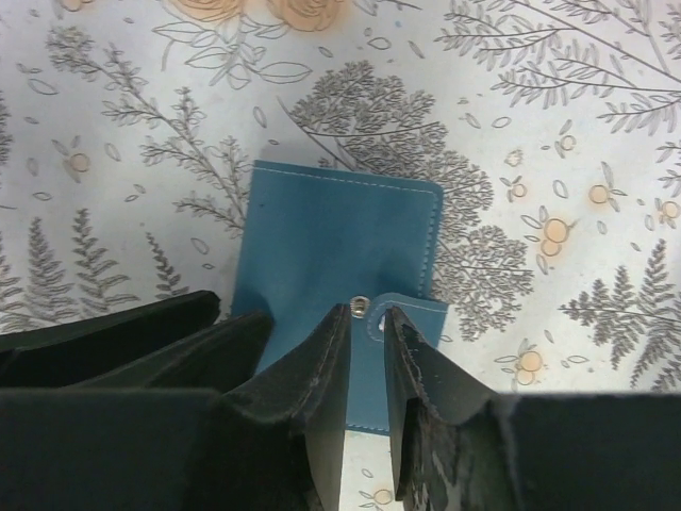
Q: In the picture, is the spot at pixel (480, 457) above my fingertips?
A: No.
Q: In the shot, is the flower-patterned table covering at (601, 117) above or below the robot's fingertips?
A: The flower-patterned table covering at (601, 117) appears above the robot's fingertips in the shot.
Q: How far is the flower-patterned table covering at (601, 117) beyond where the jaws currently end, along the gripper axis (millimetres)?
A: Estimated 89 millimetres.
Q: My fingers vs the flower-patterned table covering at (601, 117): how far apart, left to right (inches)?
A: Best guess: 3.9 inches right.
